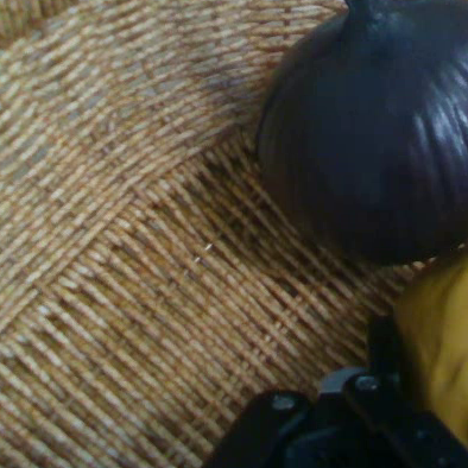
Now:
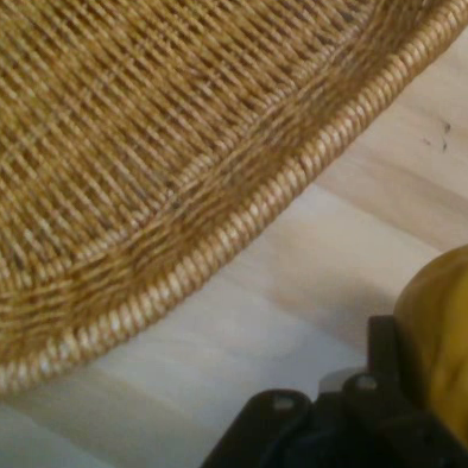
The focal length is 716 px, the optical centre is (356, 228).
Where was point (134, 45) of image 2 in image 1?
out of view
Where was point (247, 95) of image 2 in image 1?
out of view
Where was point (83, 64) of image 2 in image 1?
out of view
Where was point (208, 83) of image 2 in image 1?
out of view
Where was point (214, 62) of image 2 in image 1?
out of view
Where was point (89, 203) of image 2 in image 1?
out of view
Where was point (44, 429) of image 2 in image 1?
out of view
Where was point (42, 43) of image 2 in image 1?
out of view
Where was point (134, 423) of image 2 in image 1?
out of view
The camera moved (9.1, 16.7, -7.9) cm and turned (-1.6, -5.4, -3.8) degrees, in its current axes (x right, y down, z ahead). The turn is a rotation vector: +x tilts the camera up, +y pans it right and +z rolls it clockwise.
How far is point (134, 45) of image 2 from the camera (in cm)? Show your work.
Same point in image 1: out of view, so can't triangulate
Depth by eye ≈ 28.2 cm
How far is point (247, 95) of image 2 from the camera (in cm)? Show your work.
Same point in image 1: out of view, so can't triangulate
Depth by eye ≈ 28.0 cm
